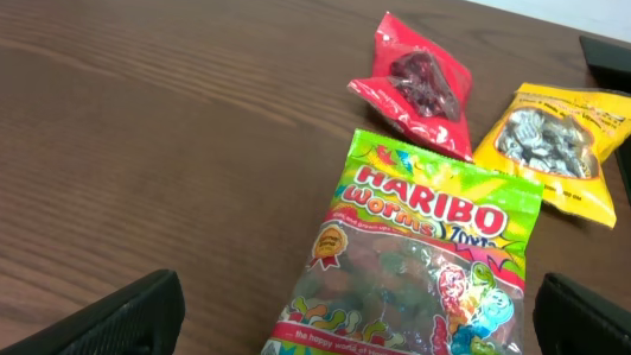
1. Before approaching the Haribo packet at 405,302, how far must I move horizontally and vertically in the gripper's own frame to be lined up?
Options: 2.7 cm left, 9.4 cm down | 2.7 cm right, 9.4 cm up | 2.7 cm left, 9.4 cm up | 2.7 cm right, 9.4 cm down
2.7 cm right, 9.4 cm down
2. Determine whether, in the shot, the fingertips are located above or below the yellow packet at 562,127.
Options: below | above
below
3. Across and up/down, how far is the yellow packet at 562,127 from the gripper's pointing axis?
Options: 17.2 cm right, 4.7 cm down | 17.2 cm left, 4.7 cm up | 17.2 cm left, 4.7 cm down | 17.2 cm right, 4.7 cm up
17.2 cm right, 4.7 cm down
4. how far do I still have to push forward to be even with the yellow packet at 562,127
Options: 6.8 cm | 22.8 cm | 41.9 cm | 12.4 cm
22.8 cm
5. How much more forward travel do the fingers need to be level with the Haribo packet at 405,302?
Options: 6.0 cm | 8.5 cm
8.5 cm
